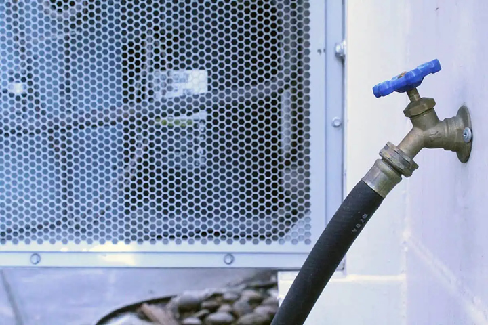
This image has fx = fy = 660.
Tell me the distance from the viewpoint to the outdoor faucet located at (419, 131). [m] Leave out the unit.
0.56
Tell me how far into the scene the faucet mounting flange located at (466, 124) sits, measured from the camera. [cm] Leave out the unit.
55
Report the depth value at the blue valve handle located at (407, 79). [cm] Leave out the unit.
54
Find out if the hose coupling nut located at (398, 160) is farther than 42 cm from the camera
yep
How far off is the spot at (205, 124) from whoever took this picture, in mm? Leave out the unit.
804
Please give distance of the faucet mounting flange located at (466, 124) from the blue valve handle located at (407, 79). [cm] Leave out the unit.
6
